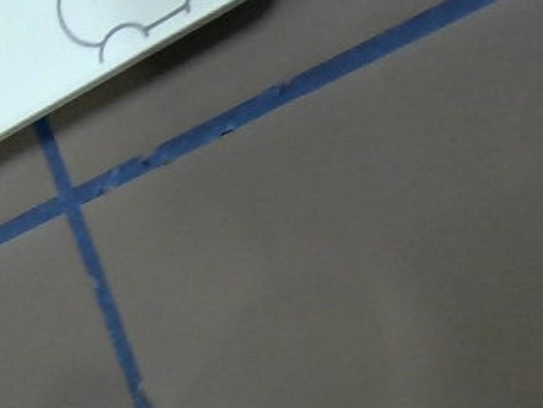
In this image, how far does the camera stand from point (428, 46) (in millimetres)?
338

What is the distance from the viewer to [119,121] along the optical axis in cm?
40.5

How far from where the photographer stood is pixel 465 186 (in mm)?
331

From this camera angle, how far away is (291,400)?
1.201 ft

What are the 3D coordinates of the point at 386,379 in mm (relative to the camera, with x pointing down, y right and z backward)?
(79, 51, -347)

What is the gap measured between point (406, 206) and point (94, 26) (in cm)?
18.6

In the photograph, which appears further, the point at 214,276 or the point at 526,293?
the point at 214,276

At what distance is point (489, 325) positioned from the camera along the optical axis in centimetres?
32.7

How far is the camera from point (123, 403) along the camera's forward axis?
0.405 m

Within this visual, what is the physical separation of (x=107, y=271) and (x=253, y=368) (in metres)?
0.093

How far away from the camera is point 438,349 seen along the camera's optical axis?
33.6 centimetres

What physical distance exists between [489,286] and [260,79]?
14.2 centimetres

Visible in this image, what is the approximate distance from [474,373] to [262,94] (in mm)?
159

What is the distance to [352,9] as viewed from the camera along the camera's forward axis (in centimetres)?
35.3

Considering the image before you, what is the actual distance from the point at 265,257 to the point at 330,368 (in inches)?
2.35

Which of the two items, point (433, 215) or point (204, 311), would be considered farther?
point (204, 311)

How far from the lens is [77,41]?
0.413 meters

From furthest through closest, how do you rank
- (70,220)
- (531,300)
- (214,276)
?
(70,220), (214,276), (531,300)

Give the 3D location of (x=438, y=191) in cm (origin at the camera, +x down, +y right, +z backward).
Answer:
(-0.6, 7.3, -33.6)

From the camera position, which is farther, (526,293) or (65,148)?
(65,148)

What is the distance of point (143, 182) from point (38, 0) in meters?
0.113

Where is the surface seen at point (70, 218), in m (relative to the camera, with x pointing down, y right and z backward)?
(0.008, -0.104, -0.418)

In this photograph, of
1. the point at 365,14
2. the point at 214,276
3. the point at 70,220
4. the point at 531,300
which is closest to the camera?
the point at 531,300
